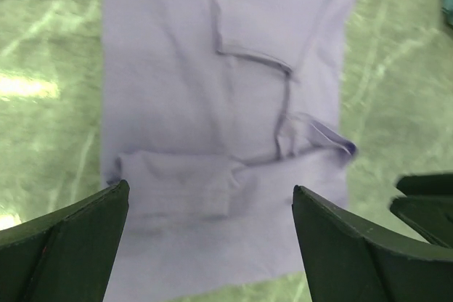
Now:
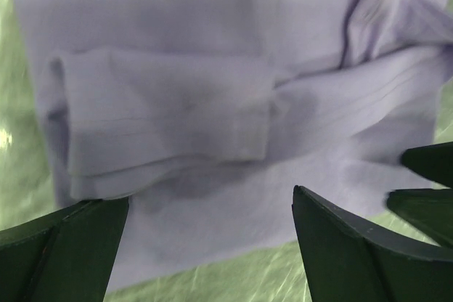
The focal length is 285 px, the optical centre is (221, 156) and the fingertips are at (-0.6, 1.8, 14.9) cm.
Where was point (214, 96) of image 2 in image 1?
[196, 177]
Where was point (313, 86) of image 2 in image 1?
[258, 171]
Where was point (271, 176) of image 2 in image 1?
[234, 230]
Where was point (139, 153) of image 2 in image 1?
[151, 207]
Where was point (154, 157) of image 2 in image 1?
[161, 210]
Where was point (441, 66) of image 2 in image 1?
[338, 161]
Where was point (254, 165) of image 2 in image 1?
[222, 221]
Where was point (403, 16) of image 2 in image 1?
[308, 131]
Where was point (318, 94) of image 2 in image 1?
[262, 176]
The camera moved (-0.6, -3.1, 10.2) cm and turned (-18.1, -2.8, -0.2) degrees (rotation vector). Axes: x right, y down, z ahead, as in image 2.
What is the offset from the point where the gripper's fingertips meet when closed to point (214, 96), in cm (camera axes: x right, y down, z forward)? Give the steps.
Match in image 1: (196, 177)
Lens distortion: small, but the point shifts too little to triangulate reliably
Estimated depth ≈ 14.2 cm
Right of the camera = (x - centre x) * depth / focal length = (214 - 221) * 14.2 / 285 = -0.3 cm
Down from the camera = (y - centre y) * depth / focal length = (96 - 156) * 14.2 / 285 = -3.0 cm
From the fingertips = (right, down, depth) - fingertips = (-0.3, -3.0, 14.2) - (-0.6, 1.8, 14.9) = (0.3, -4.8, -0.7) cm
Between the fingers? no
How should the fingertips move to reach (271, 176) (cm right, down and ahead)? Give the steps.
Match in image 1: (234, 230)
Lens distortion: small
Corrected for the turn = (234, 230) rotated by (18.1, 2.8, 0.2) degrees = (247, 138)
Parallax in y = 138 - 176 = -38 px
Pixels from centre = 138 - 156 = -18 px
Depth = (focal length * move down - pixels from centre * move ahead) / parallax = (285 * (-3.1) - (-18) * 10.2) / (-38) = (-883.5 - (-183.6)) / (-38) = -699.9 / (-38) = 18.4 cm
Right of the camera = (x - centre x) * depth / focal length = (271 - 221) * 18.4 / 285 = 3.2 cm
Down from the camera = (y - centre y) * depth / focal length = (176 - 156) * 18.4 / 285 = 1.3 cm
From the fingertips = (right, down, depth) - fingertips = (3.2, 1.3, 18.4) - (-0.6, 1.8, 14.9) = (3.8, -0.5, 3.5) cm
Between the fingers? no
